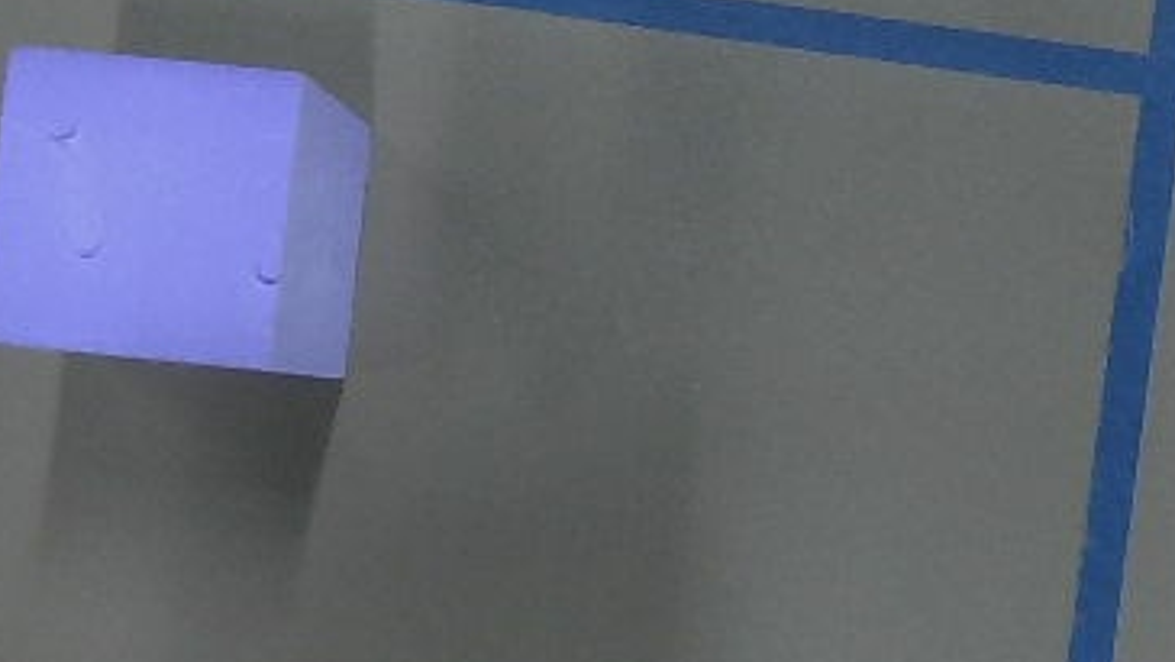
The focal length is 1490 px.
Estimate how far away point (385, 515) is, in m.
0.349
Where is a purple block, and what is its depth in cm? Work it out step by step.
Position in the image: (172, 198)
Edges: (158, 360), (188, 61)
Size in pixels = √((188 - 158)² + (360 - 61)²) = 301 px
Real size ≈ 6.0 cm
Distance from the camera = focal length × real size / size in pixels = 1490 × 6.0 / 301 = 29.7 cm
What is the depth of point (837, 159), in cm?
35.2
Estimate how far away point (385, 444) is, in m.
0.351
